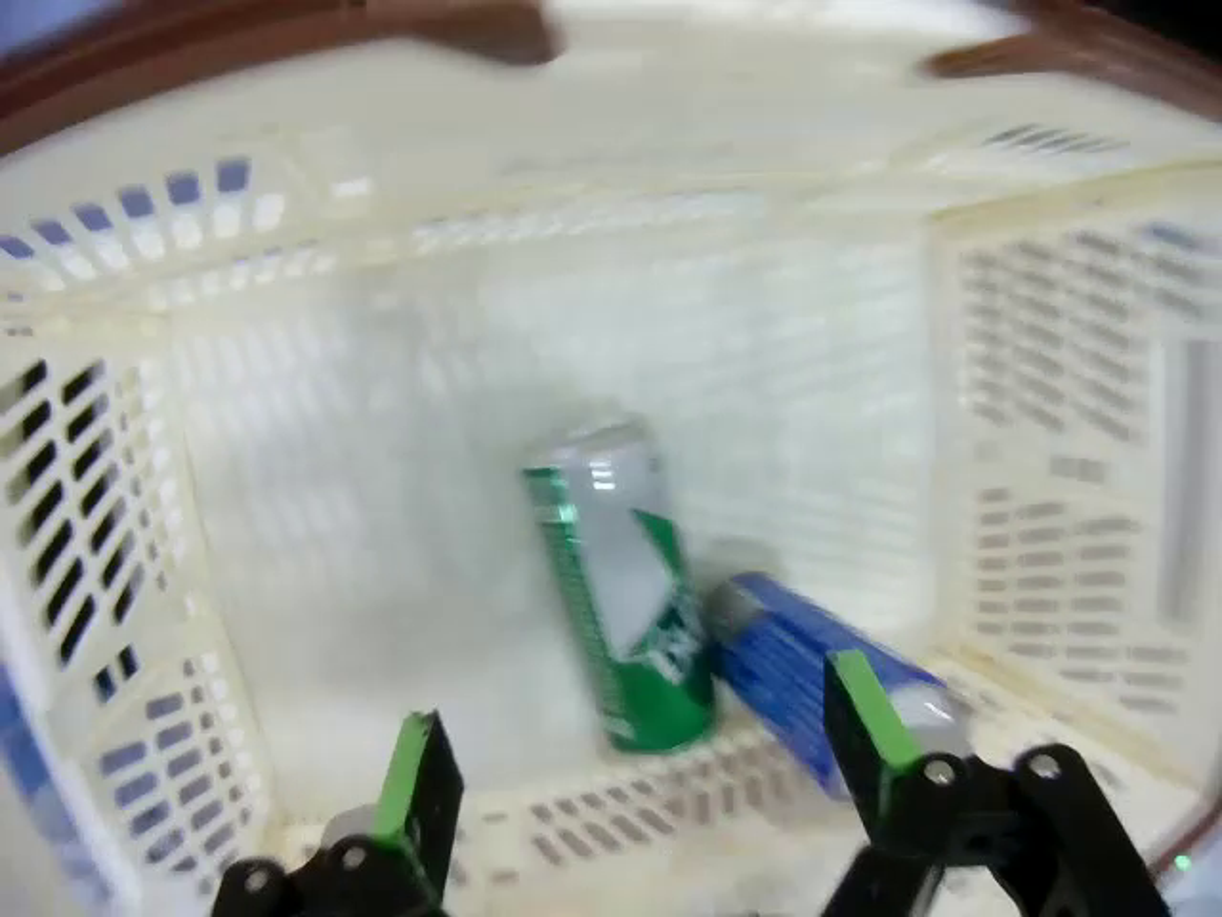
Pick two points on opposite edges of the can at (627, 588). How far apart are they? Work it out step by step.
True size ≈ 4.9 cm
Edge pixels: (565, 606), (688, 572)
Size in pixels = √((688 - 565)² + (606 - 572)²) = 128 px
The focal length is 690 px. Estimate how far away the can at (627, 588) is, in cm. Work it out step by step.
Depth = focal length × true size / size in pixels = 690 × 4.9 / 128 = 26.4 cm
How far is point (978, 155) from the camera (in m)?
0.17
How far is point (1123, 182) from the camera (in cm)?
18.5
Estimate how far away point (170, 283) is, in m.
0.19
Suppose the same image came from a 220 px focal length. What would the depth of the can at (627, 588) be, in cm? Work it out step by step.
Depth = focal length × true size / size in pixels = 220 × 4.9 / 128 = 8.4 cm
